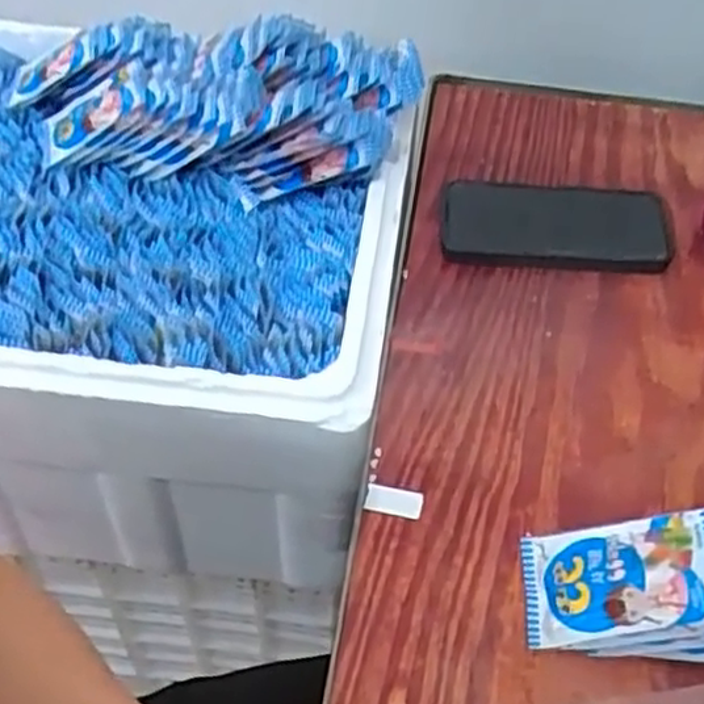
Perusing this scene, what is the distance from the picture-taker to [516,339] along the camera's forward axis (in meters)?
0.588

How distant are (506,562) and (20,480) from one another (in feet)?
1.130

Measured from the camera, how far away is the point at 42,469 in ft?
1.960

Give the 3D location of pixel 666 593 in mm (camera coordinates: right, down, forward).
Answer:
(160, 123, 433)

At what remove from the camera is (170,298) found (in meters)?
0.615

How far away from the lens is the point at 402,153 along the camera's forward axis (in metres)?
0.705

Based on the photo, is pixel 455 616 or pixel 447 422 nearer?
pixel 455 616

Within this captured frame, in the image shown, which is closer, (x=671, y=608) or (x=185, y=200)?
(x=671, y=608)

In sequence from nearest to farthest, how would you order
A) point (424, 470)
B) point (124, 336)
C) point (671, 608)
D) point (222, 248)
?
point (671, 608), point (424, 470), point (124, 336), point (222, 248)

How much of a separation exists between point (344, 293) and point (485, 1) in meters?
0.414

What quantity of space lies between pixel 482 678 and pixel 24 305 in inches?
15.74

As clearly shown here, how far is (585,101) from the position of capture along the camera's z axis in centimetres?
77.0

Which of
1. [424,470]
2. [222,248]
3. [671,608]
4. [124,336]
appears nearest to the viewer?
[671,608]

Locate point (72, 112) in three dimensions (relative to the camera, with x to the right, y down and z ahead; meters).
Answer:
(-0.232, -0.200, 0.746)

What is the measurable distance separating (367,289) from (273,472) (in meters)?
0.145

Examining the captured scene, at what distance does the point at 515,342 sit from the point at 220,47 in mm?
368

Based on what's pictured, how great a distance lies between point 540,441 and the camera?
1.741 feet

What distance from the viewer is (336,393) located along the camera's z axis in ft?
1.743

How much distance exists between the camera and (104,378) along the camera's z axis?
0.536 m

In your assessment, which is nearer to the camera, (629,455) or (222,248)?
(629,455)

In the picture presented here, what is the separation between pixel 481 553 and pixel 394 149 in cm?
35.4

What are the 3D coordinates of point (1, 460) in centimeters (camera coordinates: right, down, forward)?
(-23.7, 7.4, 59.9)

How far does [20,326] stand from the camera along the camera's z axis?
0.600m
